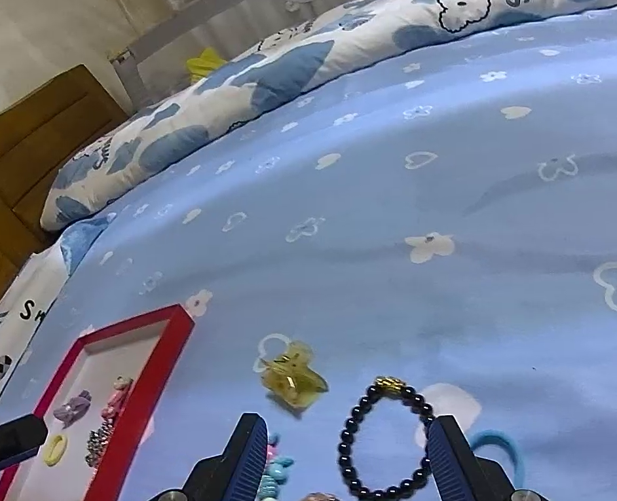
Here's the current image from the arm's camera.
Input: how far between point column 280, row 192 and point column 44, row 289
Answer in centimetres.
Output: Roughly 62.3 centimeters.
Input: Next, the distance between point column 287, row 454 and point column 467, row 279. Answer in centimetres.
Output: Estimated: 15.9 centimeters.
Input: Figure out the depth difference between point column 278, row 102 and the closer point column 44, row 289
Answer in centimetres.
Output: The gap is 17.4 centimeters.
Input: In this picture, how far from the camera is point column 467, row 279 in centimetres?
Output: Around 25.1 centimeters.
Input: Length of the straight line joining point column 278, row 102 and point column 355, row 174 in centimetres?
Output: Close to 57.2 centimeters.
Input: how far away is point column 154, row 50 from the camera in this shot
Answer in centimetres.
Output: Roughly 156.1 centimeters from the viewpoint.
Input: Nearer to camera: point column 280, row 192, or point column 287, row 454?
Output: Point column 287, row 454 is the nearer one.
Input: Could you estimate how far point column 355, row 174 is from the camera in centimetres?
Output: Roughly 45.2 centimeters.
